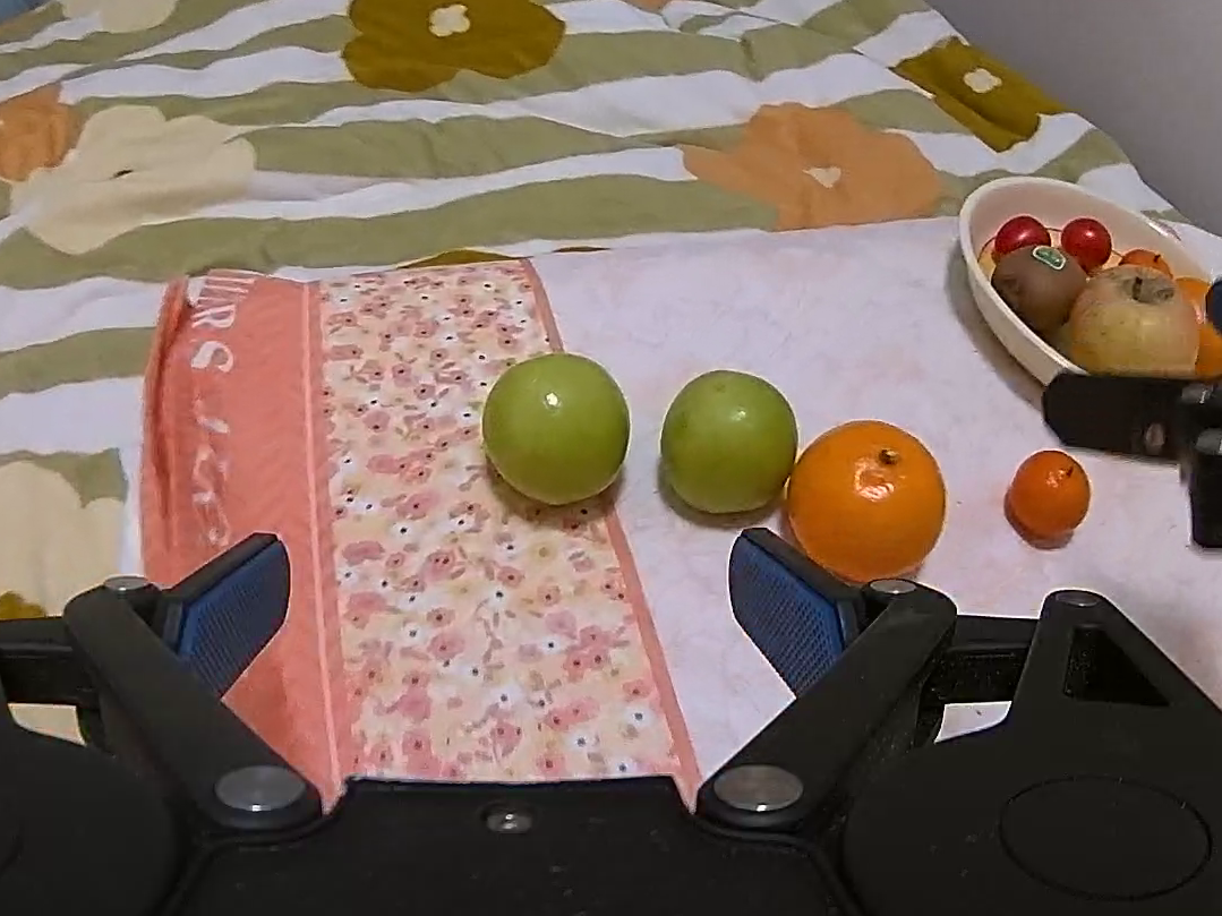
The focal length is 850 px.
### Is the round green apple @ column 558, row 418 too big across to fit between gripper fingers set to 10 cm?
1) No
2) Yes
1) No

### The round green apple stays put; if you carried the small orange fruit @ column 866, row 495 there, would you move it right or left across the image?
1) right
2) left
2) left

